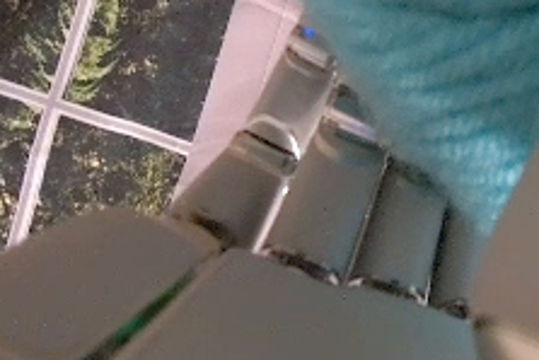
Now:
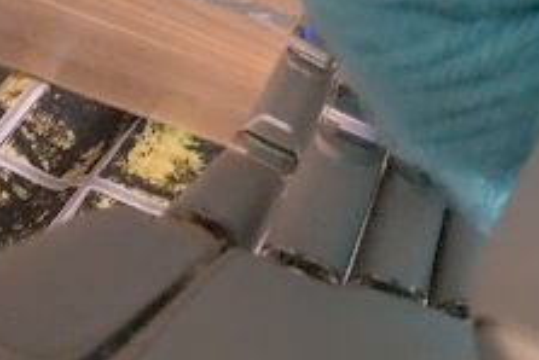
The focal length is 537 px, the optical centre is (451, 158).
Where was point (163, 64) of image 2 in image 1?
out of view
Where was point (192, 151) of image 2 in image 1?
out of view
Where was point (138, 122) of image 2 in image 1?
out of view
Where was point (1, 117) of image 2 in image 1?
out of view
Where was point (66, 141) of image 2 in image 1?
out of view
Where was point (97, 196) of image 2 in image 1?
out of view
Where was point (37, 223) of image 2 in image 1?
out of view
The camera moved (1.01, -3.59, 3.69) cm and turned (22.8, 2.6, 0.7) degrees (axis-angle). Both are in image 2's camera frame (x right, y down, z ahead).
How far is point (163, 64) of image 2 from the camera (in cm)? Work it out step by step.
Match in image 1: out of view, so can't triangulate
Estimated depth ≈ 43.6 cm
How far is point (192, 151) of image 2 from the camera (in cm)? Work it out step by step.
Match in image 1: out of view, so can't triangulate
Estimated depth ≈ 55.8 cm
